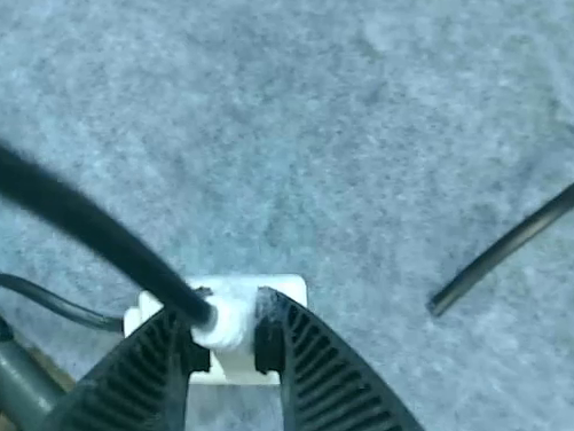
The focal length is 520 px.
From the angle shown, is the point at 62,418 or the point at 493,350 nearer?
the point at 62,418

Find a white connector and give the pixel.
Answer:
(227, 330)

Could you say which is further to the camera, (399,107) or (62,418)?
(399,107)

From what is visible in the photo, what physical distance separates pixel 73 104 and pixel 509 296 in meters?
0.192

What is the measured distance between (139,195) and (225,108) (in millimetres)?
52

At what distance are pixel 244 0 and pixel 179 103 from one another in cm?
4.9

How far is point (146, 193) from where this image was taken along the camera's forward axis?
216 mm

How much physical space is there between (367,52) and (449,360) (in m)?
0.125

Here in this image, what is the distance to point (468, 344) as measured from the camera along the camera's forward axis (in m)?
0.204

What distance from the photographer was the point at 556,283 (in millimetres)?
197

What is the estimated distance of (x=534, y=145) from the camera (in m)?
0.199

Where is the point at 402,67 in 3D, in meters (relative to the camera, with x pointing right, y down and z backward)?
(0.045, -0.057, -0.202)

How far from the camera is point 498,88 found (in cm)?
19.9

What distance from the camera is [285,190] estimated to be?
21.0 cm

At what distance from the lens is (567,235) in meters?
0.196

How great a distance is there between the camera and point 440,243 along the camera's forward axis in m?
0.204

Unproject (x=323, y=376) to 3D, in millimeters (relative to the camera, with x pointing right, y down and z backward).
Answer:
(7, 31, -99)
